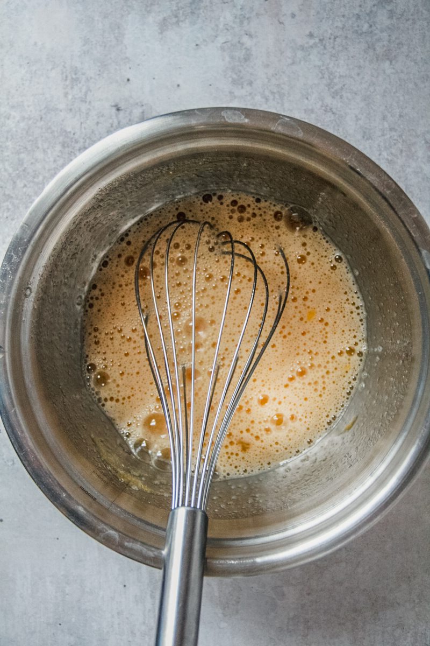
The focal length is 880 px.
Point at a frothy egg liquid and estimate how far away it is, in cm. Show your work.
Location: (284, 366)
Endpoints: (85, 349), (364, 323)
Apparent size = √((364 − 85)² + (349 − 323)²) = 280 px
Actual size ≈ 14.8 cm
Distance from the camera = focal length × actual size / apparent size = 880 × 14.8 / 280 = 46.5 cm
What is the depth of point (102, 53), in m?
0.49
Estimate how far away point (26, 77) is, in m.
0.49
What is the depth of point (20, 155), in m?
0.49
